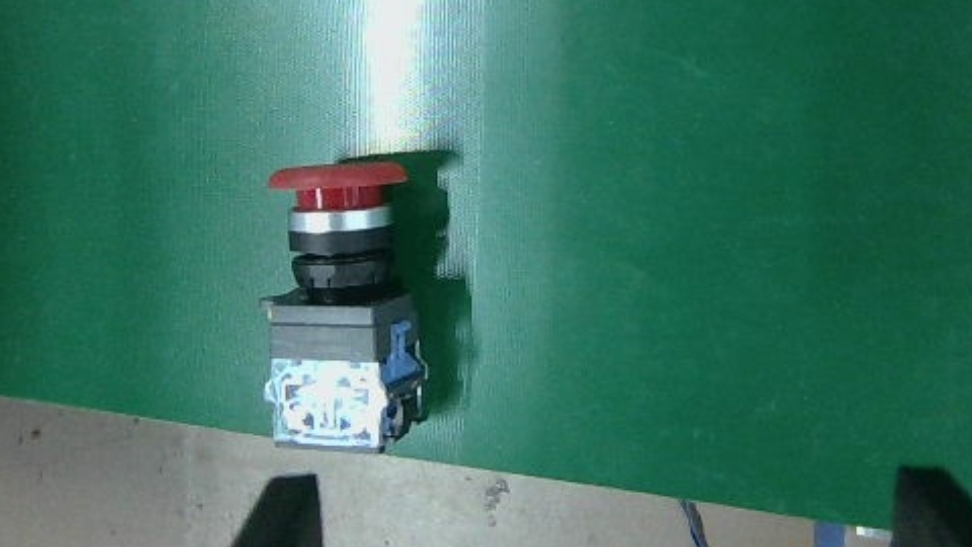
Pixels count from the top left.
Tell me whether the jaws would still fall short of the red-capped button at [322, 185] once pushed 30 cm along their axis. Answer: no
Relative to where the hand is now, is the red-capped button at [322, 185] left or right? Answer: It's left for the red-capped button at [322, 185].
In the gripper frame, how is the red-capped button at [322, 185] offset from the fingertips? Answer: It's 7.2 cm to the left, 3.6 cm up and 11.5 cm forward.
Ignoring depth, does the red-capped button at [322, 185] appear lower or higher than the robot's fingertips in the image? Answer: The red-capped button at [322, 185] is higher in the image.
